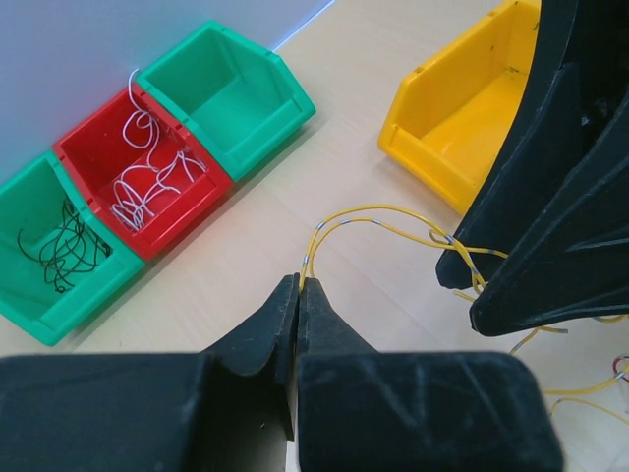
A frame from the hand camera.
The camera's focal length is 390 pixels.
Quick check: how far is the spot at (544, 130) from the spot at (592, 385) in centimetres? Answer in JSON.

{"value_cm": 22.1}

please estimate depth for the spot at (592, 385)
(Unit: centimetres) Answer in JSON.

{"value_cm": 26.4}

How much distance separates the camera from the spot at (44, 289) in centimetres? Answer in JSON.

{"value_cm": 41.7}

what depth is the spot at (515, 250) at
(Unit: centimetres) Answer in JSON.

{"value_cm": 11.7}

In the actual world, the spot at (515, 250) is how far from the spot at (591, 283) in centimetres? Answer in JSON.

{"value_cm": 2.7}

